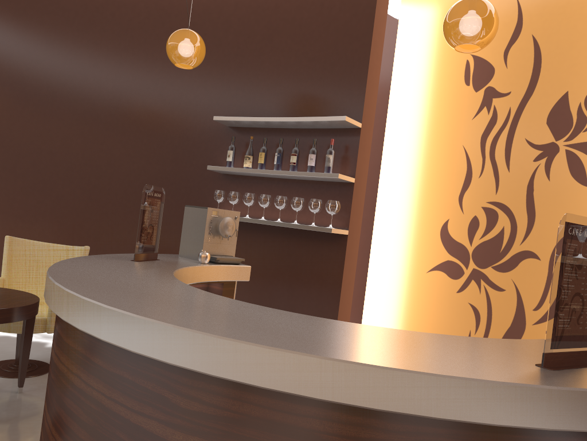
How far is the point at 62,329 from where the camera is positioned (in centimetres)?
178

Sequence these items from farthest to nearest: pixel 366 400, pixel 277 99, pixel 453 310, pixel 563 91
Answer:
pixel 277 99, pixel 453 310, pixel 563 91, pixel 366 400

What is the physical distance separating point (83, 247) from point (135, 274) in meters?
2.28

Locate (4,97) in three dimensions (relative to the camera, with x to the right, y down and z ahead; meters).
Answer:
(-3.01, -1.27, 5.29)

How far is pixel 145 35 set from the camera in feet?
16.7

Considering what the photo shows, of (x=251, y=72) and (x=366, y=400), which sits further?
(x=251, y=72)

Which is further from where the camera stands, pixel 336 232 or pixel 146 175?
pixel 146 175

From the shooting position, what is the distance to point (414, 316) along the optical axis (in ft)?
14.6

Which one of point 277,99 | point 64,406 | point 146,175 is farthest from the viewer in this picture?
point 146,175

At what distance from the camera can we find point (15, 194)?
526cm

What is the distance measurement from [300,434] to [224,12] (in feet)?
14.6

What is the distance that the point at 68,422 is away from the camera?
163 centimetres

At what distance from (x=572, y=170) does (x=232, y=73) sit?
3.00 m

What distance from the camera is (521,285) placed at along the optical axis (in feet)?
12.5

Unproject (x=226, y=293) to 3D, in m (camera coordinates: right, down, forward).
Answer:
(-0.43, 0.47, 3.24)

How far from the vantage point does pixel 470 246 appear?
4149 millimetres

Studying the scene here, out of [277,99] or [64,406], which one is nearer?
[64,406]

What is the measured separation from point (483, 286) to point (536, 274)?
0.42 m

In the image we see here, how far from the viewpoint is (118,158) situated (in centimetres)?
511

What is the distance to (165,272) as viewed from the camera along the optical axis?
2379 millimetres

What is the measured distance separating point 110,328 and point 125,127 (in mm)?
4066

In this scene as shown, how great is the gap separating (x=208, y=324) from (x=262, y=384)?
0.83 ft

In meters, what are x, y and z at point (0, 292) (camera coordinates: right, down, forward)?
(-2.04, 0.50, 3.54)
